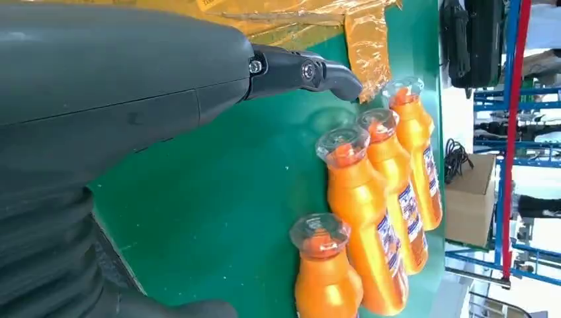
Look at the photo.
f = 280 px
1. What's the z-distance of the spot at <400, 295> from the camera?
37.2 centimeters
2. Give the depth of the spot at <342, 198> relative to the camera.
32.4 centimeters
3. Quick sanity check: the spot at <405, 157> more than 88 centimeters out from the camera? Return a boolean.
false
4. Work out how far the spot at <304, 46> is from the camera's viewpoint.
29.6 centimeters
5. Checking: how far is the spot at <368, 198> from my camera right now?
31.7 centimeters
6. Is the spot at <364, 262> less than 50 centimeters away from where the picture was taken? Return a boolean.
true
